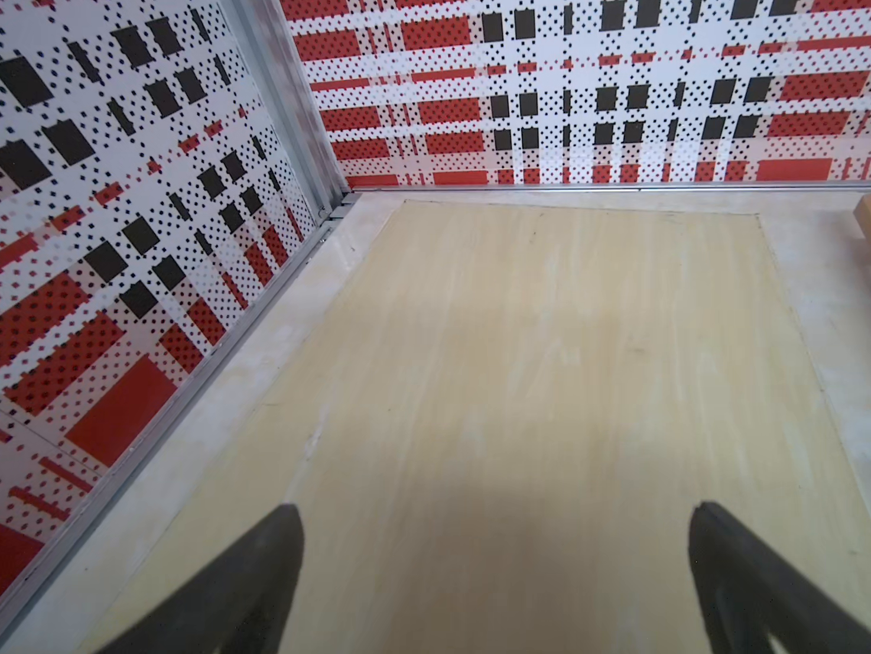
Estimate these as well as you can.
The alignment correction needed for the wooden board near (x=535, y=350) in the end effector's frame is 2.5 cm to the right and 4.7 cm down.
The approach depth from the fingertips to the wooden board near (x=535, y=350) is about 14.2 cm.
